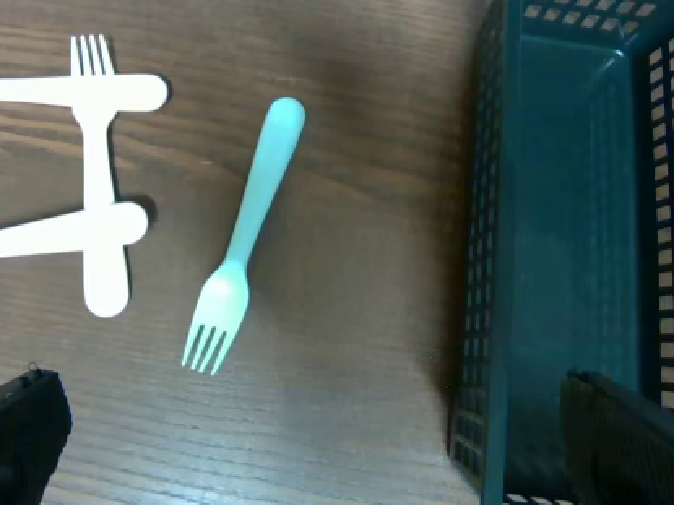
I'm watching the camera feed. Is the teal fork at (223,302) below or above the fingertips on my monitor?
Above
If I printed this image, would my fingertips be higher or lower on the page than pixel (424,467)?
Higher
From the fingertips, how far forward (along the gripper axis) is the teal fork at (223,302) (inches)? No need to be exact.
6 in
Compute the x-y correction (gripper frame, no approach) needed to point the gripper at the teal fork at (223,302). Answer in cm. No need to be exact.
Left by 4 cm and down by 9 cm
